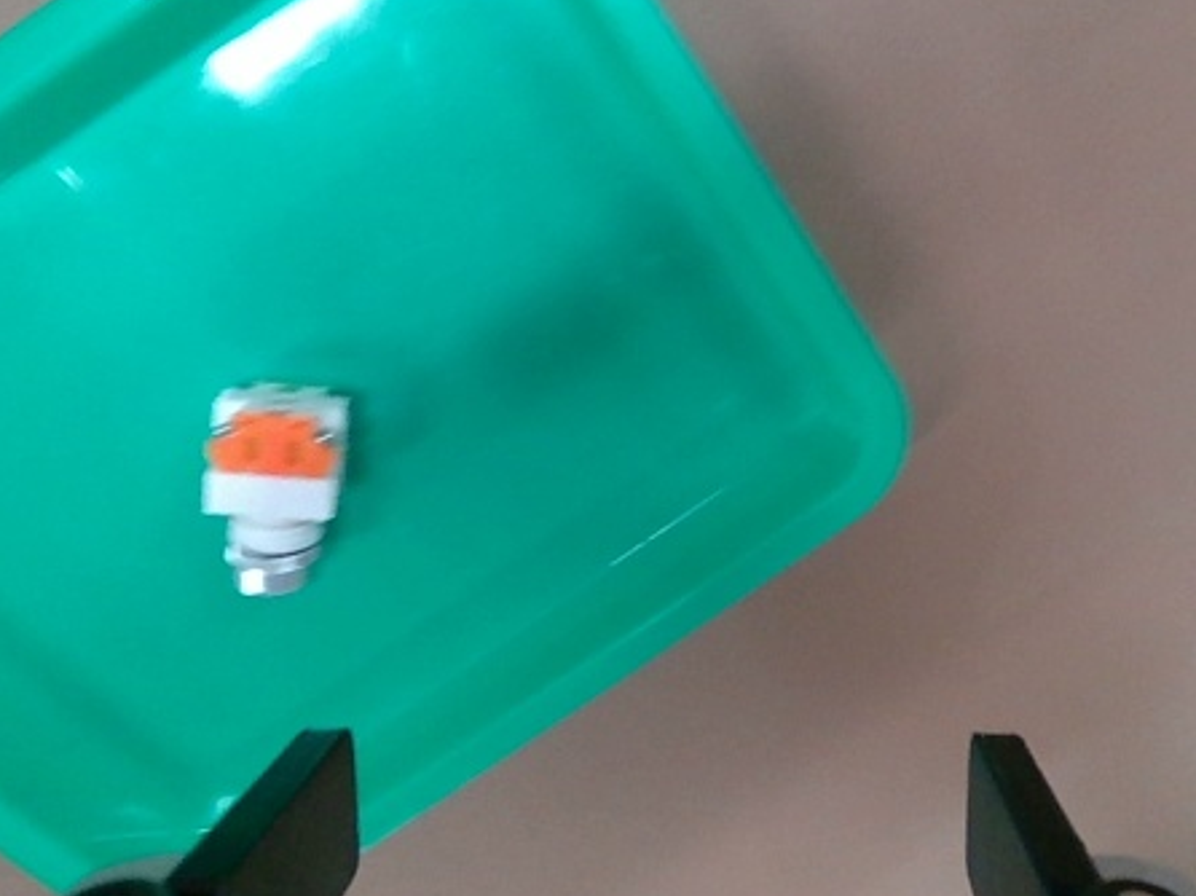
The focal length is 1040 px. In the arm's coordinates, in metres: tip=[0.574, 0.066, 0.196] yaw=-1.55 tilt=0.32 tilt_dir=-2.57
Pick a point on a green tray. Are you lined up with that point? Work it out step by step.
Green tray: pixel (376, 135)
Spot straight below the gripper: (597, 342)
Offset right in the image ≈ -0.063 m
Offset up in the image ≈ 0.071 m
Image right, in the arm's axes = (cos(yaw), sin(yaw)) = (cos(-1.55), sin(-1.55)) = (0.021, -1.000)
Image up, in the arm's axes = (-sin(yaw), cos(yaw)) = (1.000, 0.021)
Move = offset right × image right + offset up × image up = -0.063 × (0.021, -1.000) + 0.071 × (1.000, 0.021) = (0.070, 0.064) m
Goal = tip + move = (0.574, 0.066) + (0.070, 0.064) = (0.644, 0.130) m
Length of the move = √(0.070² + 0.064²) = 0.095 m
Lined up (within 0.02 m)? 0.095 ≥ 0.02, so no
